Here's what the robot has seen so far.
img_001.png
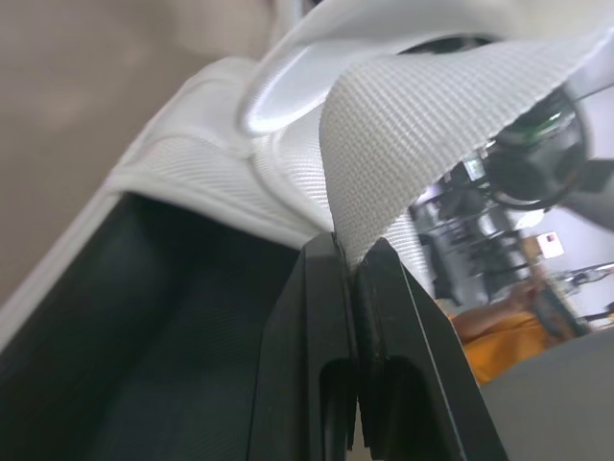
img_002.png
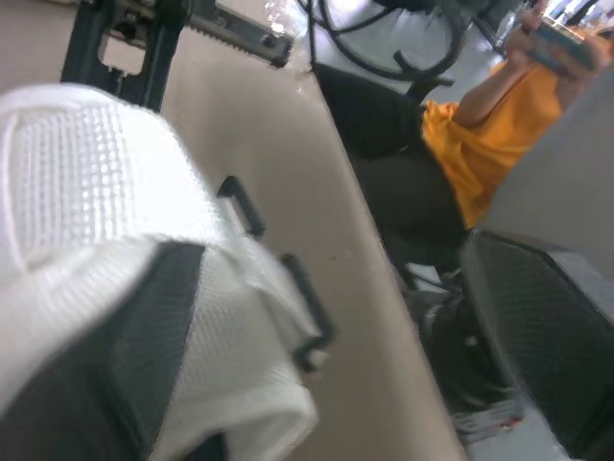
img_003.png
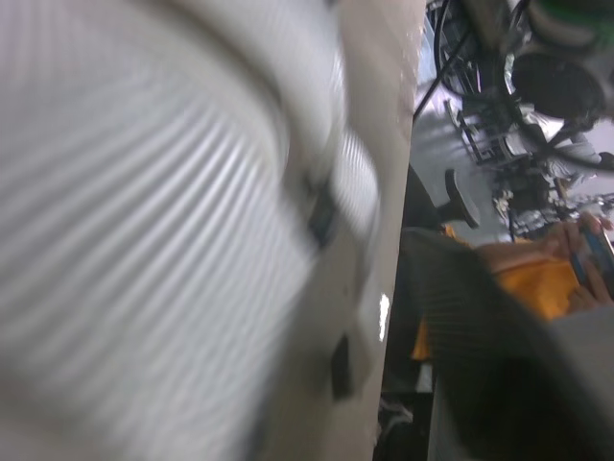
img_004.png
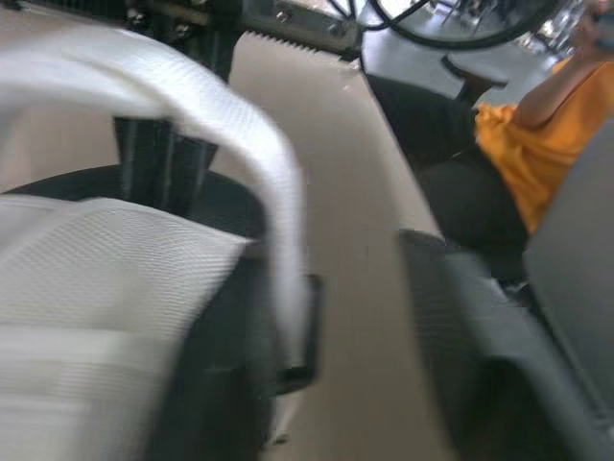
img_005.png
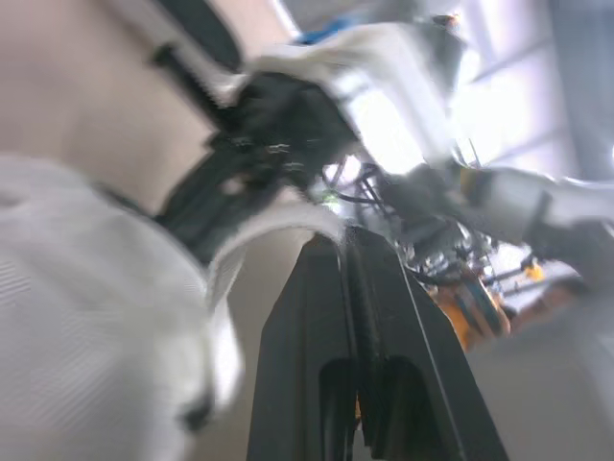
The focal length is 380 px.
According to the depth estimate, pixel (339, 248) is 3.2 inches from the camera.
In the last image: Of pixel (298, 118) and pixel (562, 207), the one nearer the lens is pixel (298, 118).
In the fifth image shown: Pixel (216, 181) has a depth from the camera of 6.4 inches.
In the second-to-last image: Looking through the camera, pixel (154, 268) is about 3.6 inches away.
